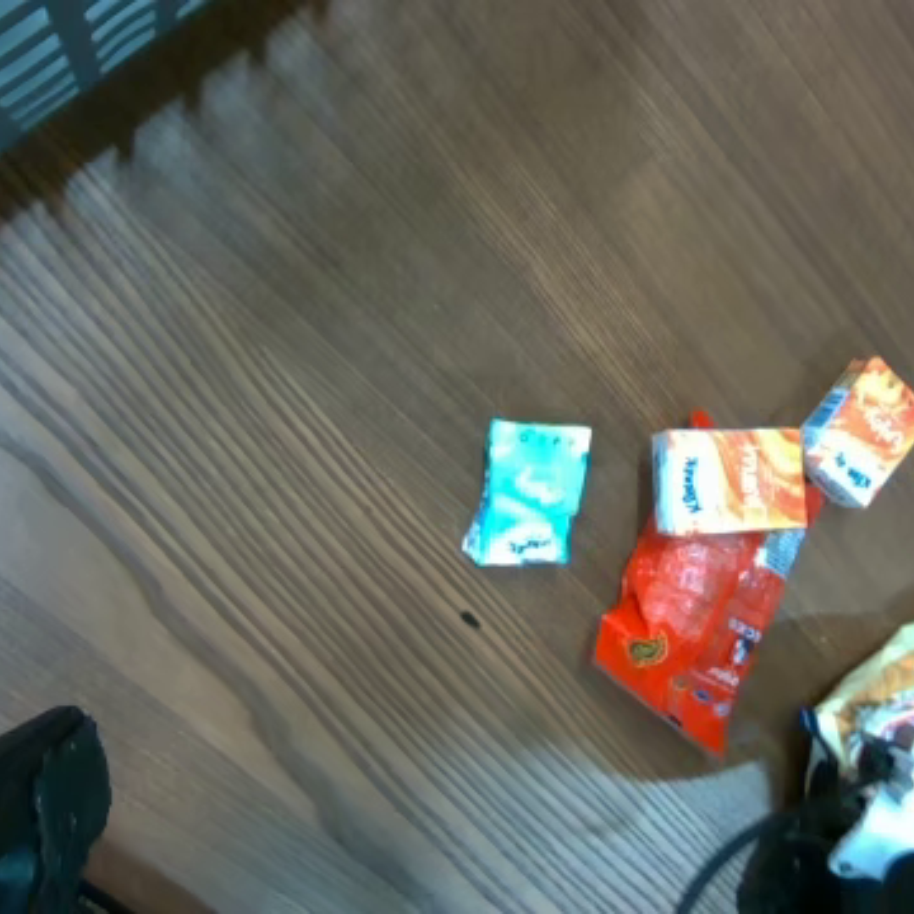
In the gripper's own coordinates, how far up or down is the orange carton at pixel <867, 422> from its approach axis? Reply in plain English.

Move 0.115 meters down.

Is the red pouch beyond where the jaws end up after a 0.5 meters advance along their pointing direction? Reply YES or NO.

NO.

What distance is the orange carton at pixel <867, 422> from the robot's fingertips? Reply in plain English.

Around 0.426 meters, I'd say.

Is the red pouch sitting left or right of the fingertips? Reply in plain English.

For the red pouch, it's right.

